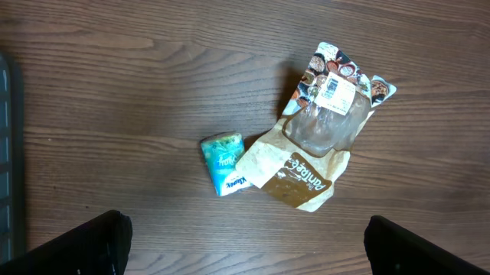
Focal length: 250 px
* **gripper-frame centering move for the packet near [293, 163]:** 58 millimeters to the right, 89 millimeters down
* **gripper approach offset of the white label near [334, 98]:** 216 millimeters
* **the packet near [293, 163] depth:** 305 millimeters
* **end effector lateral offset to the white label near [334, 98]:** 104 millimeters to the right
